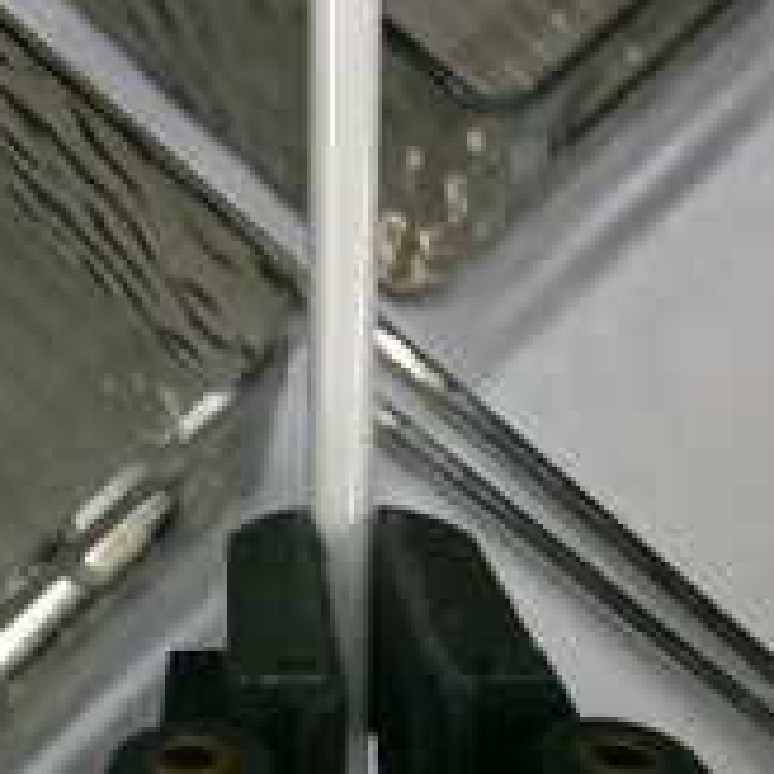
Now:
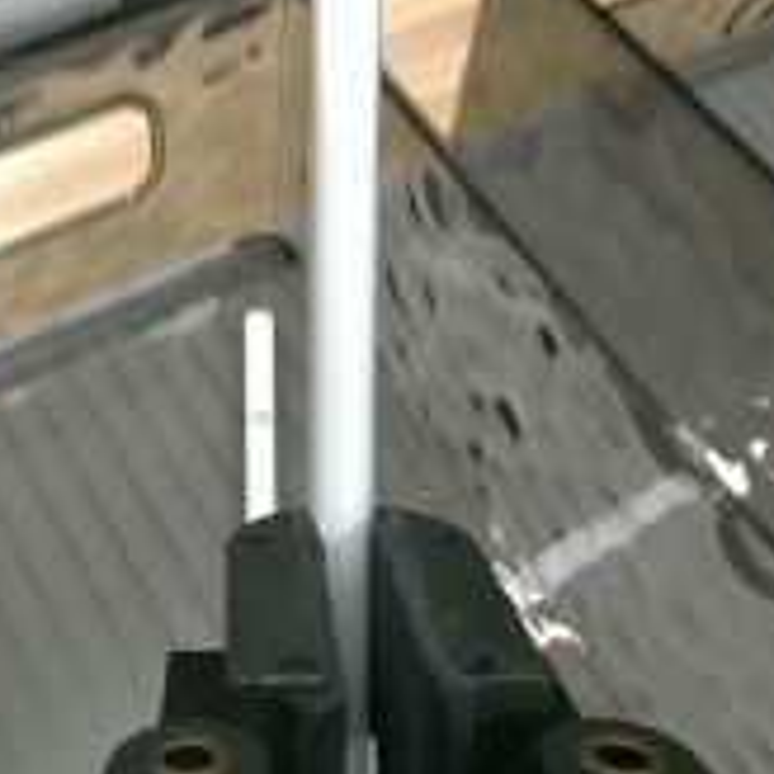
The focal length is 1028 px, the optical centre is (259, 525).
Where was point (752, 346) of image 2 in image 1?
out of view
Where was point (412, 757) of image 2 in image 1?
on the gripper
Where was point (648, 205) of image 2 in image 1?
out of view
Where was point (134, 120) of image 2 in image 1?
out of view
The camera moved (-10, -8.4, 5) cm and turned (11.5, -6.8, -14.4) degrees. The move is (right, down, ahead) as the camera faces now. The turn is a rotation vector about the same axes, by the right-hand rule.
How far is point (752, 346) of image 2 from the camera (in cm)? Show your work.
In image 1: out of view, so can't triangulate
Depth ≈ 21.3 cm
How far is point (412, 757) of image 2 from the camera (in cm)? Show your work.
In image 1: it moves with the camera, so can't triangulate
Depth ≈ 8.0 cm
